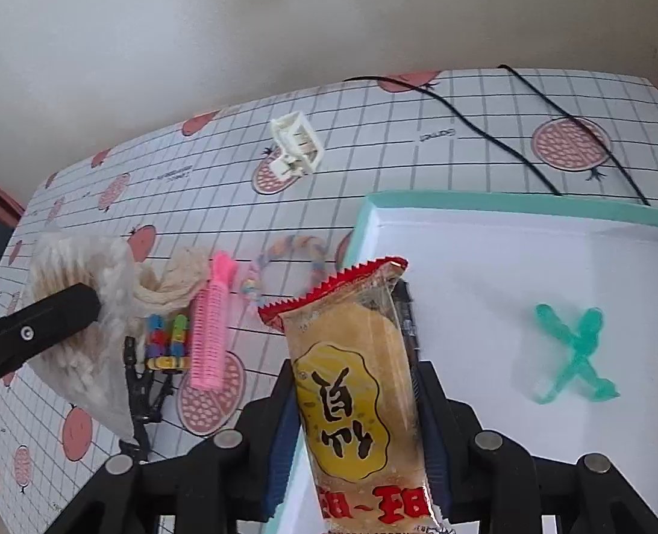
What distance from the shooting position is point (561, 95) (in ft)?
0.850

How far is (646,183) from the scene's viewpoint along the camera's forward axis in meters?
0.194

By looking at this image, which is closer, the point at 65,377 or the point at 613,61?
the point at 65,377

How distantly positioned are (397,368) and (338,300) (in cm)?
2.5

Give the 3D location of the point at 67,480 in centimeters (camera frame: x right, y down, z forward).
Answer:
(-29.1, 22.8, 27.8)

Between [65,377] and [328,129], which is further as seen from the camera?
[328,129]

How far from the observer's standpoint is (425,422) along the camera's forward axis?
0.295ft

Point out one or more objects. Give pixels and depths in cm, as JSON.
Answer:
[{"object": "swab bag", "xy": [81, 369], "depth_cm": 10.7}, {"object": "snack packet", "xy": [362, 409], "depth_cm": 9.2}, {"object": "black clip", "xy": [142, 391], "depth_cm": 25.8}, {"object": "teal clip", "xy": [573, 355], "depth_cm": 16.6}, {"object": "pink comb", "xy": [211, 331], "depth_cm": 25.8}]

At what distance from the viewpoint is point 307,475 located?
7.84 inches

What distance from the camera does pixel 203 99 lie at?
1.808 ft

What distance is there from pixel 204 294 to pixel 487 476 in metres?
0.247

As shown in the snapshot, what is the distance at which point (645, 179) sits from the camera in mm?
196

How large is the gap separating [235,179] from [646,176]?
1.227ft

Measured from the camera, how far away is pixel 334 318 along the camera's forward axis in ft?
0.330

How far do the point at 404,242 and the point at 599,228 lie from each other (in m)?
0.134

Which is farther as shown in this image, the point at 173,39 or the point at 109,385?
the point at 173,39

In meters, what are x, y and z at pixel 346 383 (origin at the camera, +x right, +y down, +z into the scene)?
(0.005, 0.031, 0.095)

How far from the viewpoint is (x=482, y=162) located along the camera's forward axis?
0.260 m
